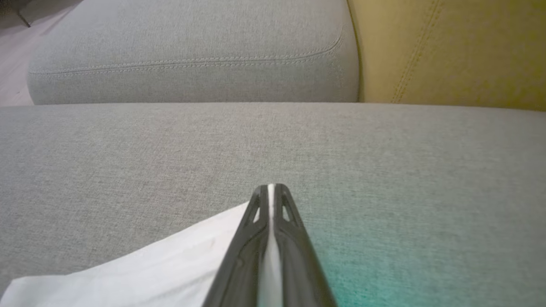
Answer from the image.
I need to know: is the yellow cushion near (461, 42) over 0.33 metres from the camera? No.
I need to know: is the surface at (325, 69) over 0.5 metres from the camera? No.
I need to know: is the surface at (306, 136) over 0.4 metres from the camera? No.
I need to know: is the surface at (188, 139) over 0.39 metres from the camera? No.
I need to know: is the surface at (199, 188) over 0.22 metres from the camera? No.
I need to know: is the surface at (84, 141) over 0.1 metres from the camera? Yes.
